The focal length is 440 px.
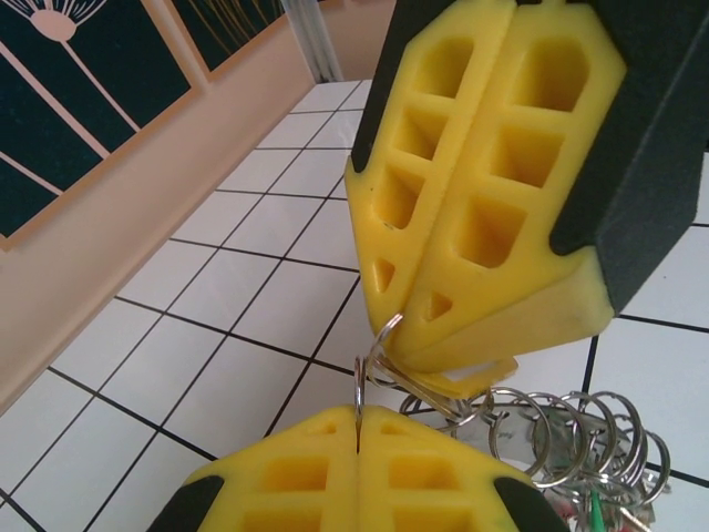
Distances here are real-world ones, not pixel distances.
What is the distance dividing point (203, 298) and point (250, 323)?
8.1 cm

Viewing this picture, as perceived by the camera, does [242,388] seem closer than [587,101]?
No

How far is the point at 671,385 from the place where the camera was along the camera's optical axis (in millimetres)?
266

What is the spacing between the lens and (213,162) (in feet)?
2.190

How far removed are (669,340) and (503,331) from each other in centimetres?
28.0

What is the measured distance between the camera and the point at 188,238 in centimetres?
55.9

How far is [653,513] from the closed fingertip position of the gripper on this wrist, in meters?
0.222

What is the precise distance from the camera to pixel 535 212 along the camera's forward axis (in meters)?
0.064

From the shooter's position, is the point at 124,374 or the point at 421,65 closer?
the point at 421,65

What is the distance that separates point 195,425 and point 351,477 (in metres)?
0.335

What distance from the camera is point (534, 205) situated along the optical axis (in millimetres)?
64

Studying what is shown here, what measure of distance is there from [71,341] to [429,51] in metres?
0.542

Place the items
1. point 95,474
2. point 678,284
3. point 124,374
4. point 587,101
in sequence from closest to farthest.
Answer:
point 587,101, point 678,284, point 95,474, point 124,374

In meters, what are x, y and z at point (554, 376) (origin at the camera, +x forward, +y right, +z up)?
(0.292, 0.135, -0.072)

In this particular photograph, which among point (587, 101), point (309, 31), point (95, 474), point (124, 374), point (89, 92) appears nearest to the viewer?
point (587, 101)

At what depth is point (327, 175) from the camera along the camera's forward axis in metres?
0.557

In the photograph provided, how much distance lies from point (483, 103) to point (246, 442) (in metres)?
0.322

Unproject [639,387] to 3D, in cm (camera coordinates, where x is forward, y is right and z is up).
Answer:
(27.0, 17.9, -7.4)

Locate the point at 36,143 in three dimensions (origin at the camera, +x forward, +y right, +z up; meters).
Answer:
(0.471, -0.344, 0.136)

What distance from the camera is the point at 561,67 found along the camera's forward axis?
0.216 feet

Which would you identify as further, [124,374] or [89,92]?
[89,92]

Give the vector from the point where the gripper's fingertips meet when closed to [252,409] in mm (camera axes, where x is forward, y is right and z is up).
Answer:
(258, -82, -79)

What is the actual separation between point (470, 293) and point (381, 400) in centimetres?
26.6

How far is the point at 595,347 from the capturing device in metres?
0.297

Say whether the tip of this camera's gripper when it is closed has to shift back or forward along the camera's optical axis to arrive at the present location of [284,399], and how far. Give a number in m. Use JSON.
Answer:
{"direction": "forward", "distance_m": 0.254}

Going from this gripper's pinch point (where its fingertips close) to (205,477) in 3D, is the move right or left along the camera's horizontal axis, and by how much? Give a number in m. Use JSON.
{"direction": "left", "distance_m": 0.023}

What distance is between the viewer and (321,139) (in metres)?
0.628
